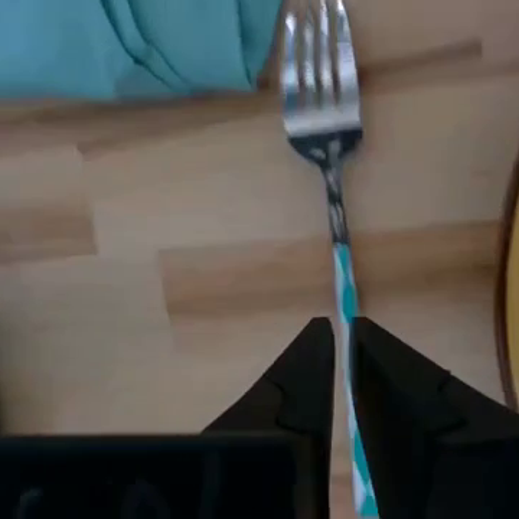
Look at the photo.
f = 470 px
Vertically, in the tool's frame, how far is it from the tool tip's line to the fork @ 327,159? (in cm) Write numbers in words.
up by three centimetres

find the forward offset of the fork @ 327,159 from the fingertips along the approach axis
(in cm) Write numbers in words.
seven centimetres

